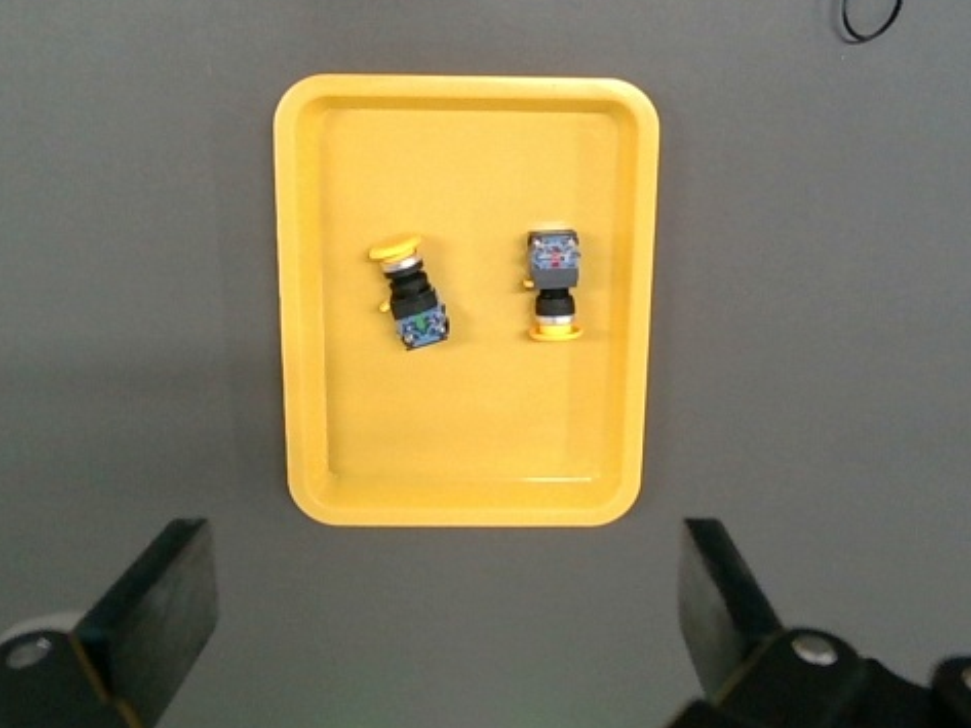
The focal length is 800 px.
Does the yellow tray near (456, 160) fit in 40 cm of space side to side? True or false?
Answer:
True
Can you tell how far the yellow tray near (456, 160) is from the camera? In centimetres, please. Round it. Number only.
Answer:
58
